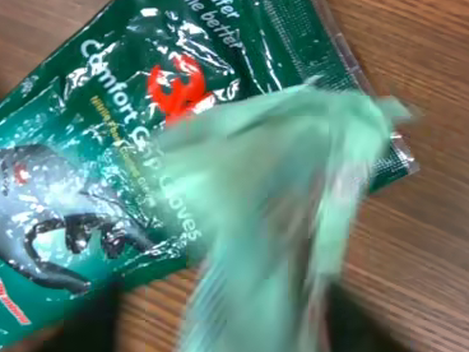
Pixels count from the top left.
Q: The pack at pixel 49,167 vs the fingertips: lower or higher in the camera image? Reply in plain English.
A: In the camera image, the pack at pixel 49,167 appears higher than the fingertips.
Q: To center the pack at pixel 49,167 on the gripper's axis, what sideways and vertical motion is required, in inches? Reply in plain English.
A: Go 3.6 inches to the left and 1.2 inches down.
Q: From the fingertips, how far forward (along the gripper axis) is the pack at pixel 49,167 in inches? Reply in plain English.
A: I'd say 4.6 inches.
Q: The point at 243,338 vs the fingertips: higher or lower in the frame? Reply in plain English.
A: The point at 243,338 is lower in the frame.
